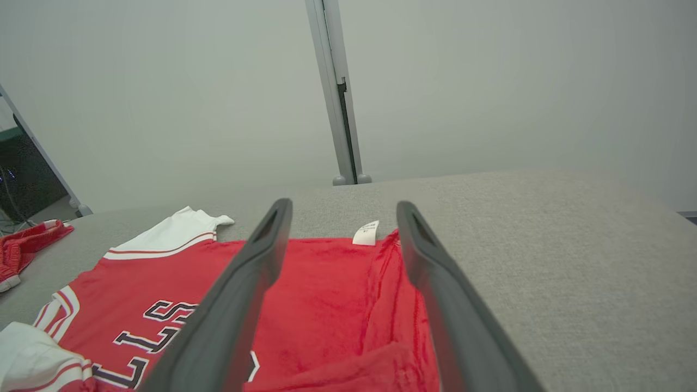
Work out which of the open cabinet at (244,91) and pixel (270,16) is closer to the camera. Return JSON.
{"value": null}
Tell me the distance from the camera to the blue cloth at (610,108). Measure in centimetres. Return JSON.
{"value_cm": null}
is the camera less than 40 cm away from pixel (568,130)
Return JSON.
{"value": false}
